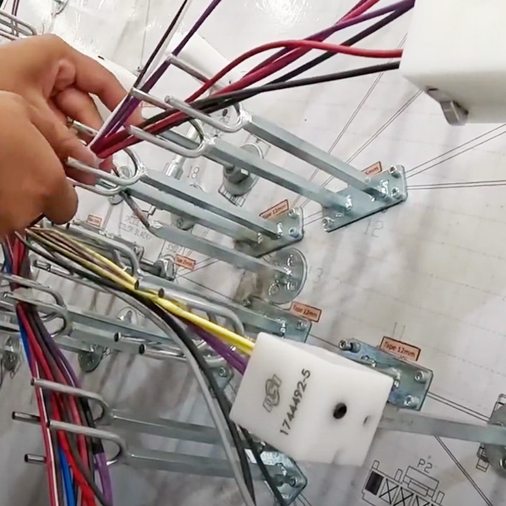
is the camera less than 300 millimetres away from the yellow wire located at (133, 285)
No
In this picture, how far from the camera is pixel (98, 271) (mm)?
Approx. 747 millimetres
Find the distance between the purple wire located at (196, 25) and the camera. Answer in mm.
Approx. 722 millimetres
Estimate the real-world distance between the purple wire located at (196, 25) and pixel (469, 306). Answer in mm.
Approx. 278 millimetres
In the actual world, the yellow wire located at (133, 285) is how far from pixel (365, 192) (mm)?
Approx. 213 millimetres
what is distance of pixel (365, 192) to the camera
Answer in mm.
Approx. 796 millimetres
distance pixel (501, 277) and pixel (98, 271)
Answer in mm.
Approx. 286 millimetres
